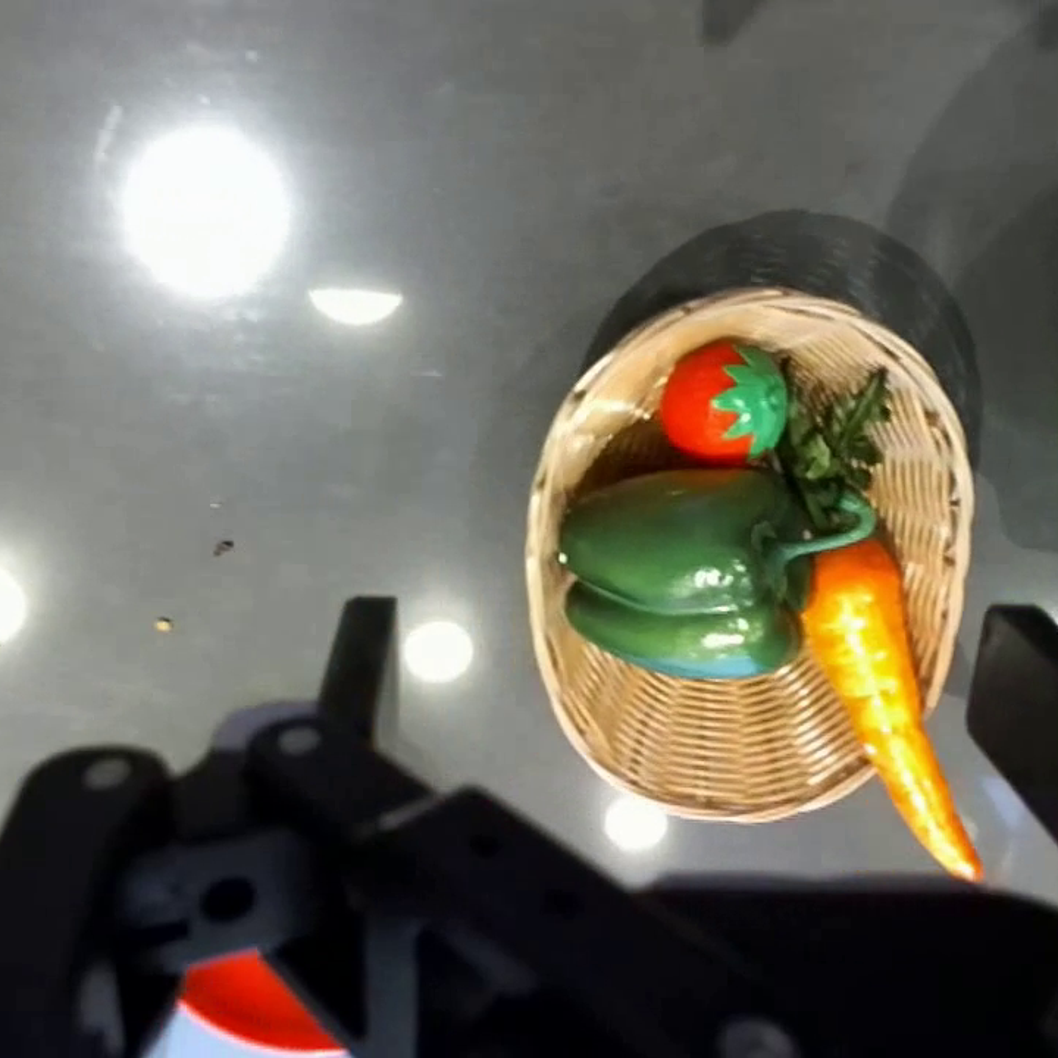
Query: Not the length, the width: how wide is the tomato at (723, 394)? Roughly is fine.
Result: 43 mm.
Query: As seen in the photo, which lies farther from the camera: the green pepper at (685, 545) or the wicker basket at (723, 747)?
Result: The wicker basket.
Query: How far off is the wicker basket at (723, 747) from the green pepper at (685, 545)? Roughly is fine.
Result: 142 mm.
